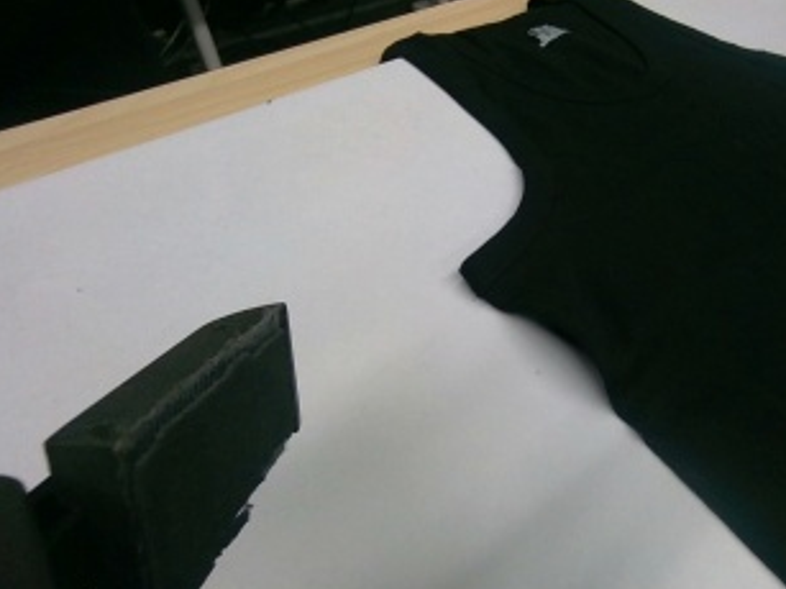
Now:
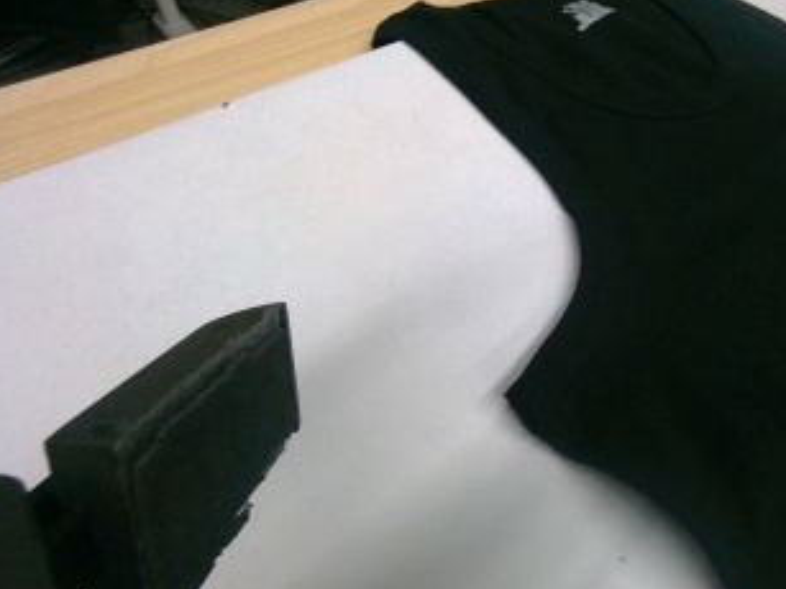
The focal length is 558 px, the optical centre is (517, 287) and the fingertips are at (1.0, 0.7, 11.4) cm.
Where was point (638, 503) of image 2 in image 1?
[549, 336]
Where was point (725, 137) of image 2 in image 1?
[648, 114]
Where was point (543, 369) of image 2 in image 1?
[488, 255]
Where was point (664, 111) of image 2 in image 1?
[600, 98]
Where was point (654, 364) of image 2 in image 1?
[570, 256]
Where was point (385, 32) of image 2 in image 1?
[390, 53]
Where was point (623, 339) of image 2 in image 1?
[549, 240]
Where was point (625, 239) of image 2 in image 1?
[559, 180]
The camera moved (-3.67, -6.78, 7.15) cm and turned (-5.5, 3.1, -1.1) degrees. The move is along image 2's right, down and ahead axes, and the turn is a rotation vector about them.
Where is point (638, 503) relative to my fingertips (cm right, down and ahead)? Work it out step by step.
In image 1: (549, 336)
Lens distortion: small
Corrected for the turn = (549, 336) rotated by (5.5, -3.1, 1.1) degrees = (518, 283)
Parallax in y = 283 - 503 = -220 px
Pixels from centre = 283 - 287 = -4 px
Depth = (focal length · move down - pixels from centre · move ahead) / parallax = (558 · (-6.78) - (-4) · 7.15) / (-220) = (-3783.24 - (-28.6)) / (-220) = -3754.64 / (-220) = 17.1 cm
Right of the camera = (x - centre x) · depth / focal length = (638 - 517) · 17.1 / 558 = 3.7 cm
Down from the camera = (y - centre y) · depth / focal length = (503 - 287) · 17.1 / 558 = 6.6 cm
Offset = (right, down, depth) - fingertips = (3.7, 6.6, 17.1) - (1.0, 0.7, 11.4) = (2.7, 5.9, 5.7) cm
Would closing now pinch that exact spot? no
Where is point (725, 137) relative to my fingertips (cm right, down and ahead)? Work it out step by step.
In image 1: (648, 114)
Lens distortion: small
Corrected for the turn = (648, 114) rotated by (5.5, -3.1, 1.1) degrees = (624, 58)
Parallax in x = 624 - 725 = -101 px
Pixels from centre = 624 - 517 = 107 px
Depth = (focal length · move right - pixels from centre · move ahead) / parallax = (558 · (-3.67) - 107 · 7.15) / (-101) = (-2047.86 - 765.05) / (-101) = -2812.91 / (-101) = 27.9 cm
Right of the camera = (x - centre x) · depth / focal length = (725 - 517) · 27.9 / 558 = 10.4 cm
Down from the camera = (y - centre y) · depth / focal length = (137 - 287) · 27.9 / 558 = -7.5 cm
Offset = (right, down, depth) - fingertips = (10.4, -7.5, 27.9) - (1.0, 0.7, 11.4) = (9.4, -8.2, 16.5) cm
Would closing now pinch that exact spot? no
